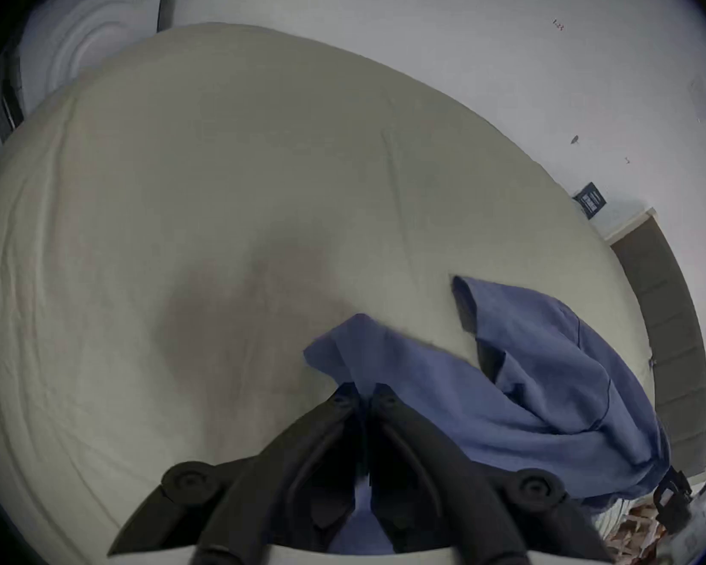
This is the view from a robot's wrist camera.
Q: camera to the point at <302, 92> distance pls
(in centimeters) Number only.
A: 26.3
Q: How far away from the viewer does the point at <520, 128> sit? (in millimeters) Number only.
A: 594
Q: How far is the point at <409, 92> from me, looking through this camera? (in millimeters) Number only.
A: 423
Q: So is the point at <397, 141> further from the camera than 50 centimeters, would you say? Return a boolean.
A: False
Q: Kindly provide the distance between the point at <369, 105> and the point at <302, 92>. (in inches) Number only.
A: 4.1
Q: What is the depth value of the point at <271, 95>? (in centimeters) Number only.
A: 23.5
